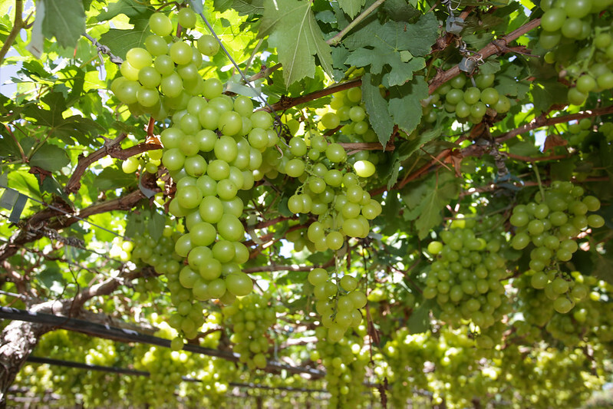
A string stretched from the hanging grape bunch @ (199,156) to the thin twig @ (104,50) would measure 0.197 metres.
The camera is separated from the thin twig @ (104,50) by 0.649 metres.
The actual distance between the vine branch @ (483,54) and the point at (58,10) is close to 0.536 metres.
